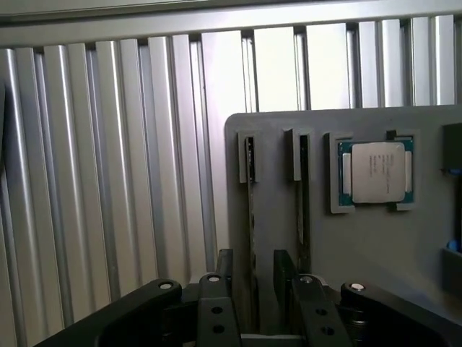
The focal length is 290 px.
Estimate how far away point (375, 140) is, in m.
0.211
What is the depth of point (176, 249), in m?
0.225
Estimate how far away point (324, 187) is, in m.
0.212
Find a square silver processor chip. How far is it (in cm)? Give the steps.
Pixel: (377, 162)
Edges: (378, 142), (378, 202)
Span in the image = 202 − 142 = 60 px
True span ≈ 4.2 cm
Depth = focal length × true span ÷ span in the image = 290 × 4.2 ÷ 60 = 20.3 cm
